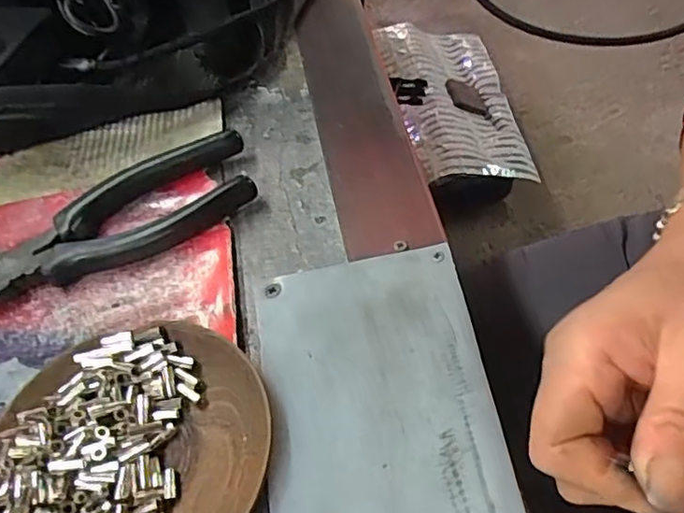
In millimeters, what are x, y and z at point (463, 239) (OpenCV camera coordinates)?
(220, -30, 1079)

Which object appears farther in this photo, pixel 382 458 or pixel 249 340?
pixel 249 340

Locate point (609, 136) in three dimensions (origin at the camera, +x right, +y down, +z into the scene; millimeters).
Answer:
(545, -243, 1201)

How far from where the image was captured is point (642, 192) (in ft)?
3.594

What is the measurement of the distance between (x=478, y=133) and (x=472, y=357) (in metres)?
0.927

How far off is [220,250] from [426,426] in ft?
0.472

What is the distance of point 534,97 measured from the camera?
4.083ft

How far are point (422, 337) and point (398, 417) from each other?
0.038 metres

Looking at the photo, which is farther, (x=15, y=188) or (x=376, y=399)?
(x=15, y=188)

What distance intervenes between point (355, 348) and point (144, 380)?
90 millimetres

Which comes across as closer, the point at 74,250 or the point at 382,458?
the point at 382,458

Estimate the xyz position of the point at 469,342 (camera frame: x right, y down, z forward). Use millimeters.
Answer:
(55, 37, 256)

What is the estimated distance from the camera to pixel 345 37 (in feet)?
1.340

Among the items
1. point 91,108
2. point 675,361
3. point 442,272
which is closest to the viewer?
point 675,361

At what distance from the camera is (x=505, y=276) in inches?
16.57

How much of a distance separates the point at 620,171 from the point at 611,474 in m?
1.063

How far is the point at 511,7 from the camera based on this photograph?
1.482 meters

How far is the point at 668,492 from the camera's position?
168mm

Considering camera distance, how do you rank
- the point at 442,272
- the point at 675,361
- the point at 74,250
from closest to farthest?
1. the point at 675,361
2. the point at 442,272
3. the point at 74,250

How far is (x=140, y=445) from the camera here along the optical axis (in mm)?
250

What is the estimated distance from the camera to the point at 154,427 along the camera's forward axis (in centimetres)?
25.3

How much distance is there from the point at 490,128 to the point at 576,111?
0.788ft

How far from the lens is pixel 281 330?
0.275 m
